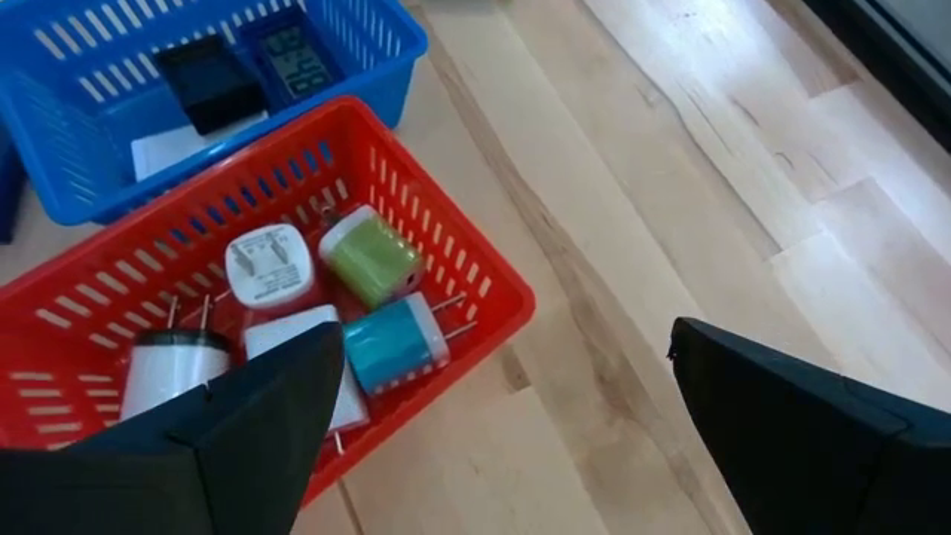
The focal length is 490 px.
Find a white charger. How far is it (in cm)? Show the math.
Position in the image: (269, 260)
Opposite edges: (229, 280), (310, 254)
Size in the image = √((310 − 229)² + (280 − 254)²) = 85 px
Real size ≈ 3.0 cm
Depth = focal length × real size ÷ size in the image = 490 × 3.0 ÷ 85 = 17.3 cm
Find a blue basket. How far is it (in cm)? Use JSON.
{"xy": [86, 98], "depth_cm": 22.9}
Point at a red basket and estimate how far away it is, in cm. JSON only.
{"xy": [78, 305], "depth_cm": 17.0}
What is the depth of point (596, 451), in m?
0.201
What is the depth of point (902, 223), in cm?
25.2
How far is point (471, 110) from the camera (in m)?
0.261
